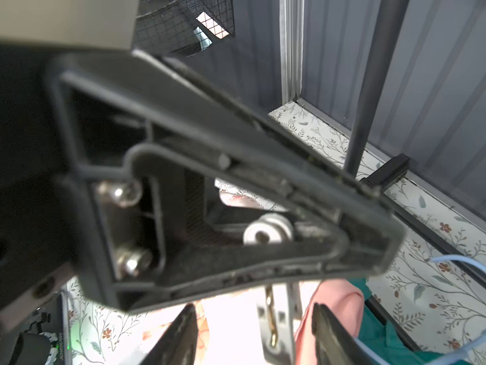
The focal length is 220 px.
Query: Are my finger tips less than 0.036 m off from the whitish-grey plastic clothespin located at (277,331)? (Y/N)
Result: Y
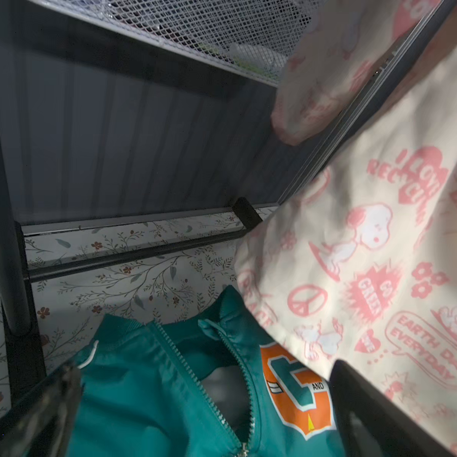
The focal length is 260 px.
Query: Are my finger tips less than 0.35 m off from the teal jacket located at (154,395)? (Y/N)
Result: Y
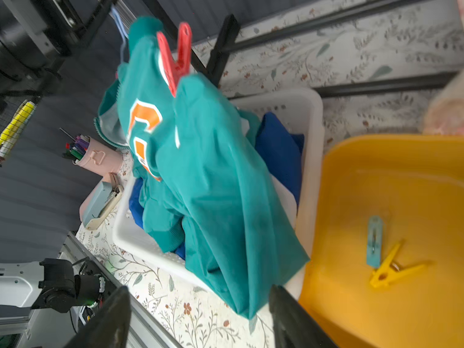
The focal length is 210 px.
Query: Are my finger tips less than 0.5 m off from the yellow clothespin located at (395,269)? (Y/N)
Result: Y
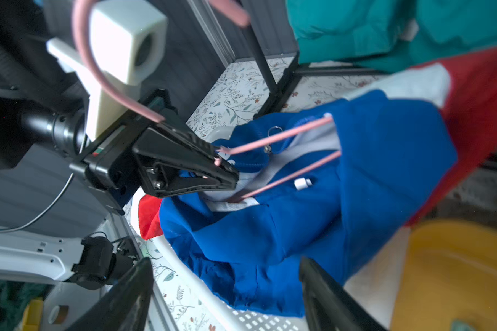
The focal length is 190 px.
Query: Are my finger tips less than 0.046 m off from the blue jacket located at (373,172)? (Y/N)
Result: N
